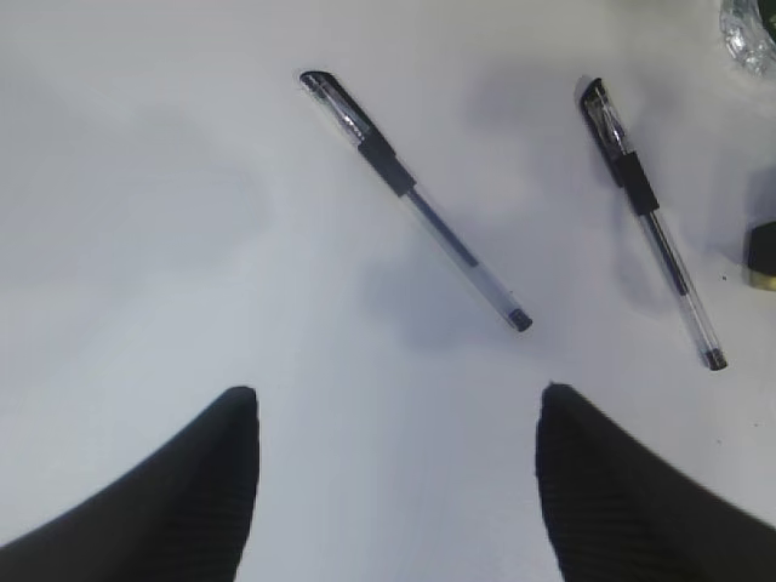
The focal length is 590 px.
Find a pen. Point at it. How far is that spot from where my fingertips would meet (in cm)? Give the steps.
Where the fingertips would meet: at (399, 428), depth ≈ 12.0 cm
Pen: at (321, 84), depth ≈ 26.1 cm
Forward = object depth - fingertip depth = 26.1 - 12.0 = 14.1 cm
Right of the fingertips ≈ -3.1 cm
Down from the fingertips ≈ -11.3 cm
Straight-line distance = √(forward² + right² + down²) = √(14.1² + (-3.1)² + (-11.3)²) = 18.3 cm
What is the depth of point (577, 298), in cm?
28.3
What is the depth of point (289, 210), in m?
0.261
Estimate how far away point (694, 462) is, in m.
0.289
